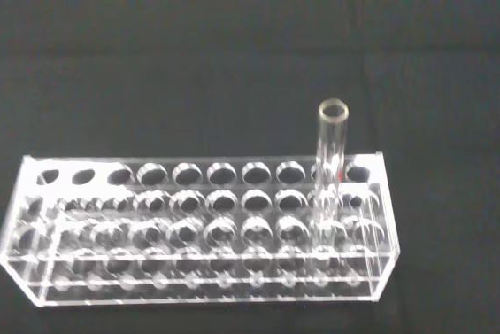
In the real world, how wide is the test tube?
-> 0.016 m
